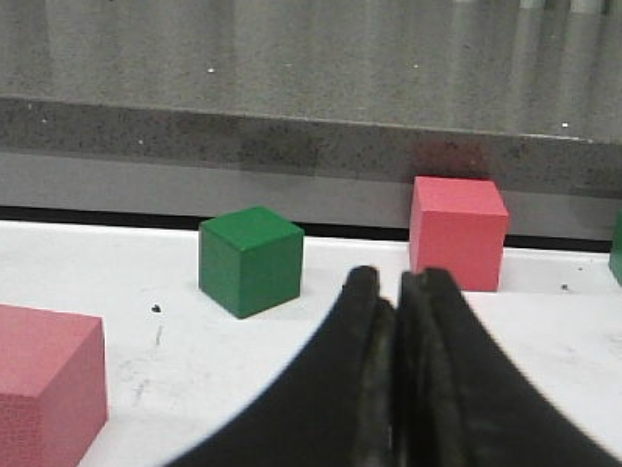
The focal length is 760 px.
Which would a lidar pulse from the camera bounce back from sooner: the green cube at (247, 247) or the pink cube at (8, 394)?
The pink cube
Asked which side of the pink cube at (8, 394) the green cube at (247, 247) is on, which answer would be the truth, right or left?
Right
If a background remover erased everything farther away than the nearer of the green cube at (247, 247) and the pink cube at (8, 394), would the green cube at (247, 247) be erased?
Yes
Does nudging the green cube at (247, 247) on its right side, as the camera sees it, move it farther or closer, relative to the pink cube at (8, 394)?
Closer
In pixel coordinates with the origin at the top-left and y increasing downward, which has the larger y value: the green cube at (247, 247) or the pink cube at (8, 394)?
The pink cube
